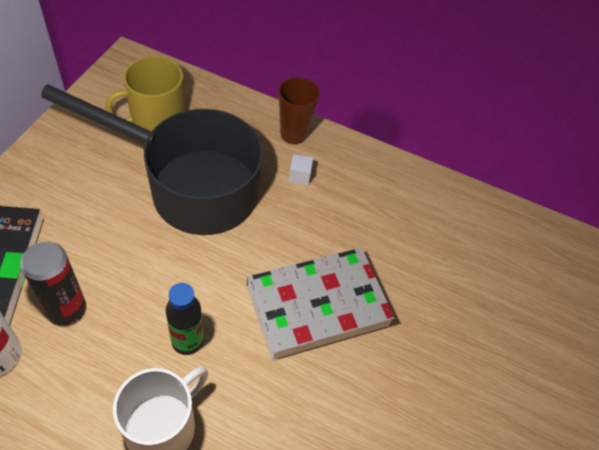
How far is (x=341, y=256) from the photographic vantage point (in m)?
0.897

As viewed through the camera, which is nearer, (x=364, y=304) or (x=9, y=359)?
(x=9, y=359)

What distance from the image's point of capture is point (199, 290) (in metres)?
0.875

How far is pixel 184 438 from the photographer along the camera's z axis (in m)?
0.715

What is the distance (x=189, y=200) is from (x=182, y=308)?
0.605 ft

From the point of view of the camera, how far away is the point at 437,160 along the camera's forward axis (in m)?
2.209

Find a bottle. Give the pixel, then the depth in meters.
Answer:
(184,320), 0.740 meters

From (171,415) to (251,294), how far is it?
0.197 metres

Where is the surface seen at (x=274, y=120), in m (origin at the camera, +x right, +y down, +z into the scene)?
(-0.044, -0.179, 1.072)

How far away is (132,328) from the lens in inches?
32.82

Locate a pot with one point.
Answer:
(190, 163)

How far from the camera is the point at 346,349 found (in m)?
0.847

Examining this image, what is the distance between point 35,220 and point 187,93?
35.3 cm

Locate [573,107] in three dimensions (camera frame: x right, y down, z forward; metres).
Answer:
(1.053, -0.454, 2.429)

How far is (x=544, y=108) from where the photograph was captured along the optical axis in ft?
7.903

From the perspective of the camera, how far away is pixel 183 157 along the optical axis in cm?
100.2

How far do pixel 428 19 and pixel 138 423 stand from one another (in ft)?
7.610

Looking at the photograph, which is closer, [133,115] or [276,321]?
[276,321]
